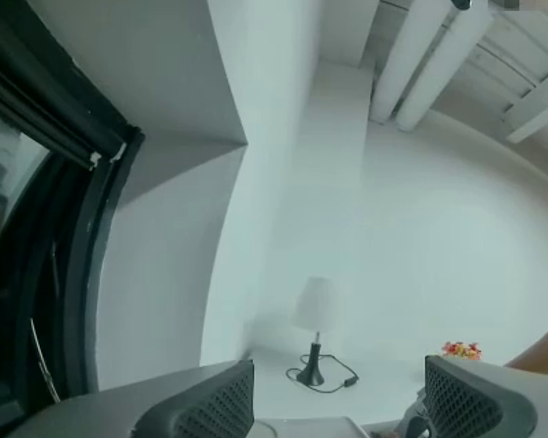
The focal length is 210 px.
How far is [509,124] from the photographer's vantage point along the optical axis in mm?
1052

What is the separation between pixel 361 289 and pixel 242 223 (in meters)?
0.851

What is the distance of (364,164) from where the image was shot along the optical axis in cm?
128.0

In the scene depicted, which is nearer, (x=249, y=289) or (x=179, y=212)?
(x=179, y=212)

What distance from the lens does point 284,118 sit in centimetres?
74.9

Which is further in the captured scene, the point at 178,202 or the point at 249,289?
the point at 249,289

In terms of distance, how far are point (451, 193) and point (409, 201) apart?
1.247 feet

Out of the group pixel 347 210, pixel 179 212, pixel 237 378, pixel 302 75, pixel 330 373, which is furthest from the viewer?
pixel 347 210

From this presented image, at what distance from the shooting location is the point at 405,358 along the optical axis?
2.825 ft

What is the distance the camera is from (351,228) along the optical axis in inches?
39.04

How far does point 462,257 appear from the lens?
3.213 feet

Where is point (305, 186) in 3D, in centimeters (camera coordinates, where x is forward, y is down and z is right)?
(107.9, -17.3, 15.9)

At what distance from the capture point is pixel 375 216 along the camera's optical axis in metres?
1.160

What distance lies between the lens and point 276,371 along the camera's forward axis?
62.4cm

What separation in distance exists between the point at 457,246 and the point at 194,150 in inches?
59.21

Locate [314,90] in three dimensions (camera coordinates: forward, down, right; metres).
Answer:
(1.260, -0.846, 0.223)

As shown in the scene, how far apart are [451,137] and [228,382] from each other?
2.008 meters

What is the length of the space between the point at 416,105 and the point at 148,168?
1496 millimetres

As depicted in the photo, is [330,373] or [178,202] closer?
[178,202]

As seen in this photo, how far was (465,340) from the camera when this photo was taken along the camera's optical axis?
806 mm

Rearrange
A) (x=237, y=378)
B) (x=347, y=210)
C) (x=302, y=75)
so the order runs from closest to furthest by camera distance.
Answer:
(x=237, y=378), (x=302, y=75), (x=347, y=210)

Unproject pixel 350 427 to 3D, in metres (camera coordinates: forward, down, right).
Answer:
(0.247, 0.387, 0.115)

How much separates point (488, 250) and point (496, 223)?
26.3 centimetres
